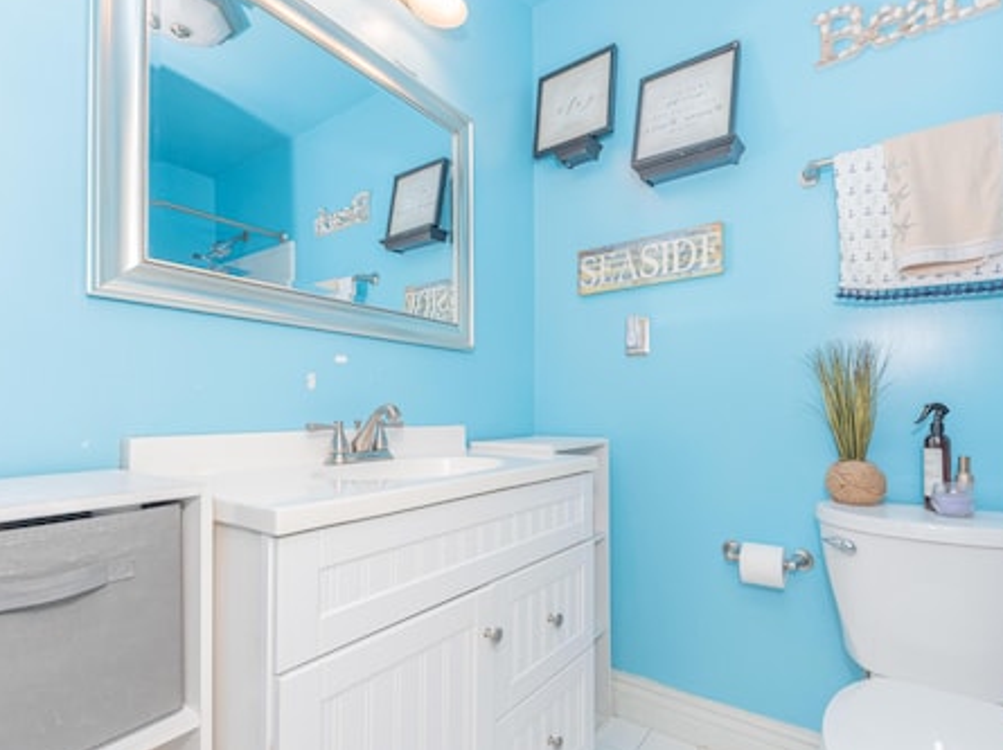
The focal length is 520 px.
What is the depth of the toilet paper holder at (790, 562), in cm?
133.2
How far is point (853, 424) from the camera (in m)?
1.233
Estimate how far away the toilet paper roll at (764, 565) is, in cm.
134.1
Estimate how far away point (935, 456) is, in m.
1.132
